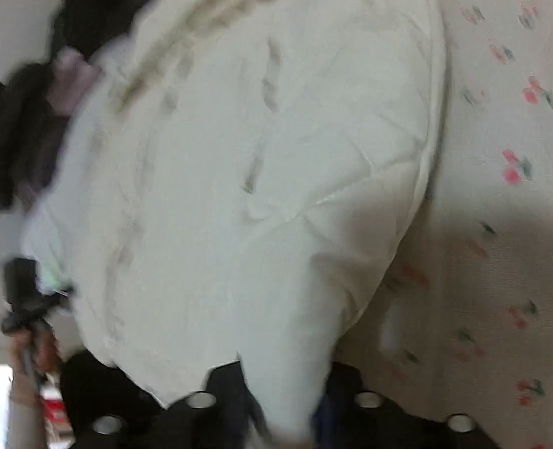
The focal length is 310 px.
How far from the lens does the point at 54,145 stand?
1.855 ft

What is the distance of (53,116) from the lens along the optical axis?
53.2 centimetres

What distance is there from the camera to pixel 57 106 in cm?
53.0

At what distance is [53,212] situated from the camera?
0.56m

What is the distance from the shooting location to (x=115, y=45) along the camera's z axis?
0.67 m

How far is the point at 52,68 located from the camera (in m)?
0.52

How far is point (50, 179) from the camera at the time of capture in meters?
0.58

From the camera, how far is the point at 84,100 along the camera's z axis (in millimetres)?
593
